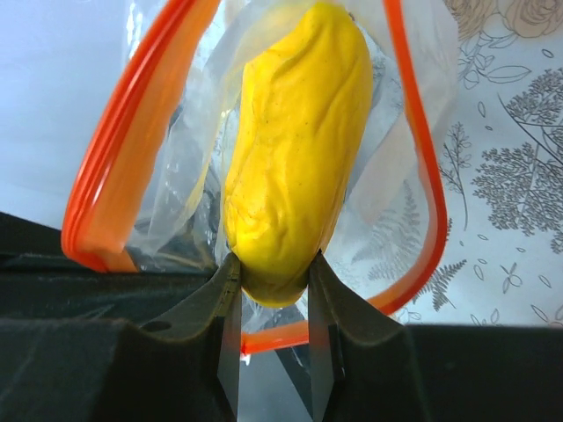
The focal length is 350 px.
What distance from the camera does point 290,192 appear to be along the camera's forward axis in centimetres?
11.4

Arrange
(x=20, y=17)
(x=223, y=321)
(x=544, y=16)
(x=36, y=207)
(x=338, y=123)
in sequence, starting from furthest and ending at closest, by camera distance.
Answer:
(x=36, y=207) → (x=20, y=17) → (x=544, y=16) → (x=338, y=123) → (x=223, y=321)

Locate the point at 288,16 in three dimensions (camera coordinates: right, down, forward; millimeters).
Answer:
(2, -63, 108)

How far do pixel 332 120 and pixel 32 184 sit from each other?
0.664 meters

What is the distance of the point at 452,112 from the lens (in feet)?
0.676

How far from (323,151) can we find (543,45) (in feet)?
0.446

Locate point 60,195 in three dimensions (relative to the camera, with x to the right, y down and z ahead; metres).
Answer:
(-0.417, -0.036, 0.644)

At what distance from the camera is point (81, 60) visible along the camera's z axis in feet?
1.618

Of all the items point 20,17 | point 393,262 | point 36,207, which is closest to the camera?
point 393,262

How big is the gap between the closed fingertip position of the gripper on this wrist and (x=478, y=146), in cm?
13.8

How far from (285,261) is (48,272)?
0.251 feet

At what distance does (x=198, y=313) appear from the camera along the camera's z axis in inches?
3.20

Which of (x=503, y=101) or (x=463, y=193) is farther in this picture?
(x=463, y=193)

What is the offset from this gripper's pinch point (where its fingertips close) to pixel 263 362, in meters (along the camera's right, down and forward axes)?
(-0.028, 0.218, 0.404)

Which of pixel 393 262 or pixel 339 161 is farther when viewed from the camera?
pixel 393 262

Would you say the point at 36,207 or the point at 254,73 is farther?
the point at 36,207

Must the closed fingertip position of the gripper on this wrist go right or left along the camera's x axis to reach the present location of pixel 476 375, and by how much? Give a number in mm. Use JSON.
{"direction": "right", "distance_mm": 19}

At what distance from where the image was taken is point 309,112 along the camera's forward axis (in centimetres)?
10.9

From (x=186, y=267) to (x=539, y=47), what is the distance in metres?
0.191

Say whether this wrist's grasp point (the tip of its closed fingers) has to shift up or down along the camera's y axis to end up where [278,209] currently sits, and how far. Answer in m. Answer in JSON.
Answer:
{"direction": "up", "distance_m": 0.021}

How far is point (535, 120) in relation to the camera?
0.564 ft

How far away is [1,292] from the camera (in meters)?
0.101

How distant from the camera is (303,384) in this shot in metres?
0.451

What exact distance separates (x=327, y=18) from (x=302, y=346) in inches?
15.57

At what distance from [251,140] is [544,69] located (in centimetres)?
15.2

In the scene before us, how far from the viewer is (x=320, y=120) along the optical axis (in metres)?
0.110

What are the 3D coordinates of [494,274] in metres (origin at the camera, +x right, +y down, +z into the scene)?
(0.129, 0.036, 0.207)
